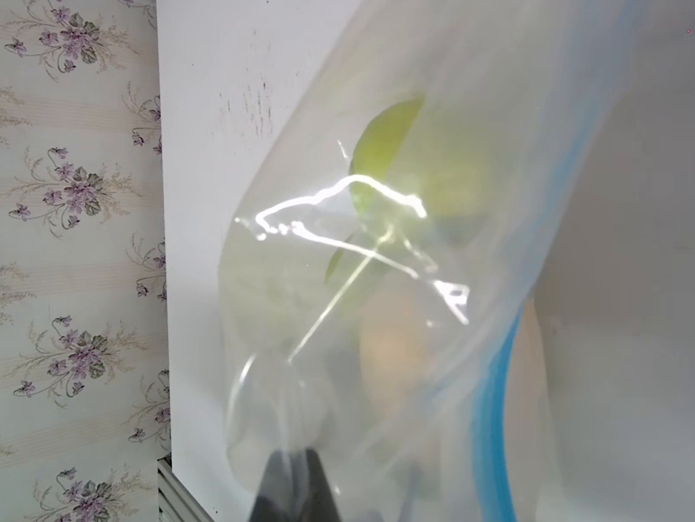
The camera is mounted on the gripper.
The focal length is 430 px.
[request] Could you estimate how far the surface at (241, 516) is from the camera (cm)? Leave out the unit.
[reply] 48.9
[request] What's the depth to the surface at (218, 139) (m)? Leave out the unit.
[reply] 0.475
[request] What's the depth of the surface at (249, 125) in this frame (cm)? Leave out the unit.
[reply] 42.5
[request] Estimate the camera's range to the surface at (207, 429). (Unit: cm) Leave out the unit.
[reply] 53.8
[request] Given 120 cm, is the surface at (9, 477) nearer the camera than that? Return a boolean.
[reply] True
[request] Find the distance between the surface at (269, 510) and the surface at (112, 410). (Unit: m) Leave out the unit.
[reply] 0.682
